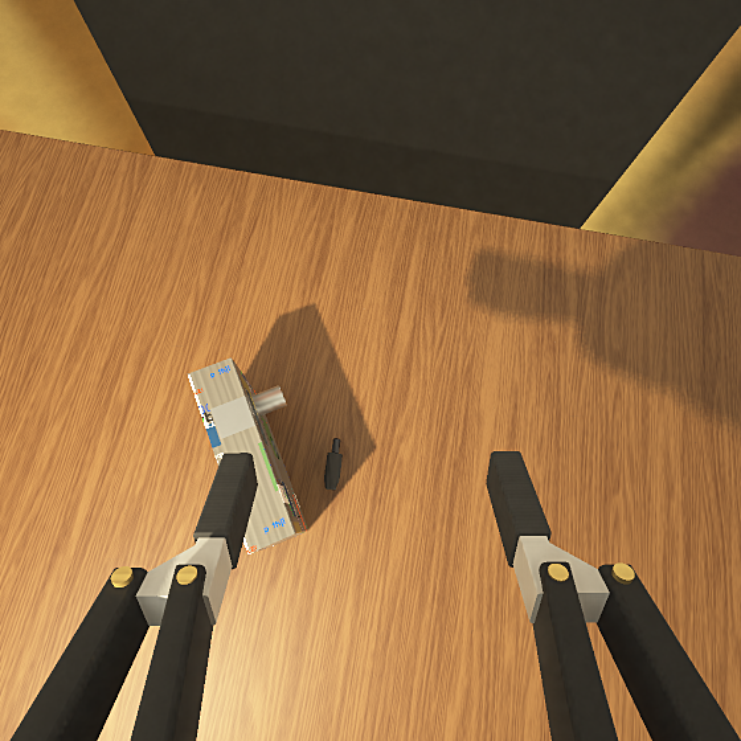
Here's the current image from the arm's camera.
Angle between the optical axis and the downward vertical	17°
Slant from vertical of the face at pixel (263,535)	90°
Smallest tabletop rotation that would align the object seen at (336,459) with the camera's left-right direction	84°
